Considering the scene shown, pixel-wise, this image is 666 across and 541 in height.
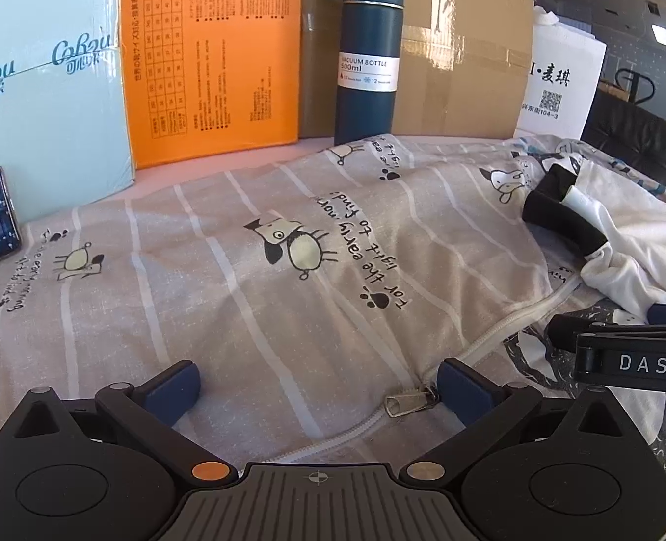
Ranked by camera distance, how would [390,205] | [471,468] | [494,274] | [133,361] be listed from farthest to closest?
[390,205], [494,274], [133,361], [471,468]

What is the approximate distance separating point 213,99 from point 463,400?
364 millimetres

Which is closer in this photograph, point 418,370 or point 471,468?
point 471,468

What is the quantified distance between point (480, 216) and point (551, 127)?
1.869 ft

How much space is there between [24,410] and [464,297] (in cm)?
19.9

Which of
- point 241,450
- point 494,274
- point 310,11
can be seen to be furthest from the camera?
point 310,11

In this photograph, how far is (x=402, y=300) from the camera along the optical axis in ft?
0.613

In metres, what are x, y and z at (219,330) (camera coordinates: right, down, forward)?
(-0.052, 0.027, 0.161)

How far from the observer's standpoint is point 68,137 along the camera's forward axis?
23.2cm

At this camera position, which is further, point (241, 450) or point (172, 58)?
point (172, 58)

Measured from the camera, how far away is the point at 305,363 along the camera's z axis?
5.85 inches

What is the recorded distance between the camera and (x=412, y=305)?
18.4 cm

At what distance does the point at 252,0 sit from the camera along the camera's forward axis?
0.978ft

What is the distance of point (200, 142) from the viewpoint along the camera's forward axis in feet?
1.192

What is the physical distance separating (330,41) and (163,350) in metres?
0.375

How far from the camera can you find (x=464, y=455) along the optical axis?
0.065 meters

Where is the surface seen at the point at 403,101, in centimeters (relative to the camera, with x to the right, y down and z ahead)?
(9.8, -23.1, 46.0)

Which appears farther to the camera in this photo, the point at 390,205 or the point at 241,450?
the point at 390,205

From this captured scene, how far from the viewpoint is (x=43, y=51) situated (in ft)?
0.580

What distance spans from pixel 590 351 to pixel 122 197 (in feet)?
1.178

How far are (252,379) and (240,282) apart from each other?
58 mm

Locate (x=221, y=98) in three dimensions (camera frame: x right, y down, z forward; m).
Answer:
(-0.117, -0.184, 0.347)

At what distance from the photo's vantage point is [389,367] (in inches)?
5.97
